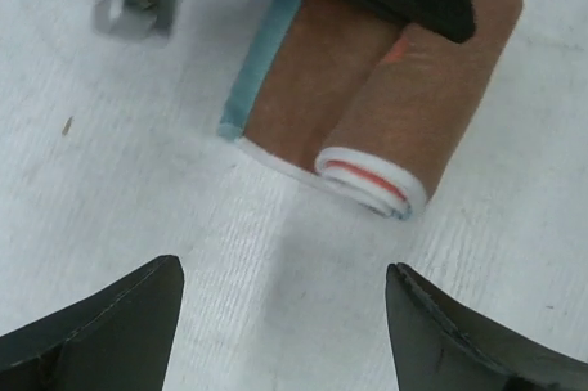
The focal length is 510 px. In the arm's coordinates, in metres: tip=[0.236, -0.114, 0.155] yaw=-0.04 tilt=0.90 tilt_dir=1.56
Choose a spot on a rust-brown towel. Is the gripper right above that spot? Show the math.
Rust-brown towel: pixel (366, 102)
Going straight down, the gripper lands at: (302, 247)
Offset right in the image ≈ 0.032 m
Offset up in the image ≈ 0.071 m
Image right, in the arm's axes = (cos(yaw), sin(yaw)) = (cos(-0.04), sin(-0.04)) = (0.999, -0.040)
Image up, in the arm's axes = (-sin(yaw), cos(yaw)) = (0.040, 0.999)
Move = offset right × image right + offset up × image up = 0.032 × (0.999, -0.040) + 0.071 × (0.040, 0.999) = (0.035, 0.070) m
Target = tip + move = (0.236, -0.114) + (0.035, 0.070) = (0.271, -0.044) m
Length of the move = √(0.035² + 0.070²) = 0.078 m
Lined up (within 0.02 m)? 0.078 ≥ 0.02, so no
